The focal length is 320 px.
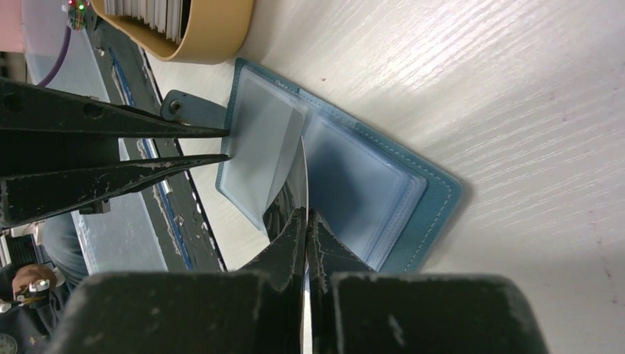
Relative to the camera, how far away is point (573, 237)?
0.11m

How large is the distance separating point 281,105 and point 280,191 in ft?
0.17

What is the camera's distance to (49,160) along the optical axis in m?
0.16

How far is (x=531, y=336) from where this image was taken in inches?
1.17

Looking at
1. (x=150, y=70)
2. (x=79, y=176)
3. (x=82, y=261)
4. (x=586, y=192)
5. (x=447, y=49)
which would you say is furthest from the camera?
(x=82, y=261)

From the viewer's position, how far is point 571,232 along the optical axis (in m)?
0.11

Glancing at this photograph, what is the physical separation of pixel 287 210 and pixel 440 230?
85 millimetres

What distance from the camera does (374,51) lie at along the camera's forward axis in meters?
0.14

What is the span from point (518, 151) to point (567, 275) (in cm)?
4.6

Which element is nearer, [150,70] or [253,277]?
[253,277]

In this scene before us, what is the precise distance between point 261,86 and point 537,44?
0.14m

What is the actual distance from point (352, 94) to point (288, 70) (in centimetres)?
4.7

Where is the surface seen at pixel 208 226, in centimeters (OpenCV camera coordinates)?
(-9.1, 4.2, 28.2)

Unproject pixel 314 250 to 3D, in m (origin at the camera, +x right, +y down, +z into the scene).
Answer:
(0.001, 0.021, 0.094)

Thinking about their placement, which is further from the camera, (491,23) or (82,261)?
(82,261)

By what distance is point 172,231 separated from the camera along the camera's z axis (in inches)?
12.79

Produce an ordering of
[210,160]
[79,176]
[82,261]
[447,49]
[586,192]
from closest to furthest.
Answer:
1. [586,192]
2. [447,49]
3. [79,176]
4. [210,160]
5. [82,261]

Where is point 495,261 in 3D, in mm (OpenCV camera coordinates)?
(73, 33, 125)

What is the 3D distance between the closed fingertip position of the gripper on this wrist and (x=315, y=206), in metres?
0.03

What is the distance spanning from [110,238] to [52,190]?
16.22 inches

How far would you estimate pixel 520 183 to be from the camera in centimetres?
11.4

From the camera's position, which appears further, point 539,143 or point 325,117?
point 325,117

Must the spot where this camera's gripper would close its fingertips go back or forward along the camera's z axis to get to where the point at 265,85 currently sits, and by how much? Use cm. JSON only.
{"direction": "forward", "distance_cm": 3.7}

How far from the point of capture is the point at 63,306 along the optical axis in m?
0.92

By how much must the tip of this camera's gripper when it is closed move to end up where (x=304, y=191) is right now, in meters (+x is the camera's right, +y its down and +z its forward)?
(-0.002, -0.010, 0.016)

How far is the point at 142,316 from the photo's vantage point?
31 mm

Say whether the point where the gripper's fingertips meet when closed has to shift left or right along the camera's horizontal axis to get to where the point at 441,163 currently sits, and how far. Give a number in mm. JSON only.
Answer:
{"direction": "right", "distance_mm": 56}
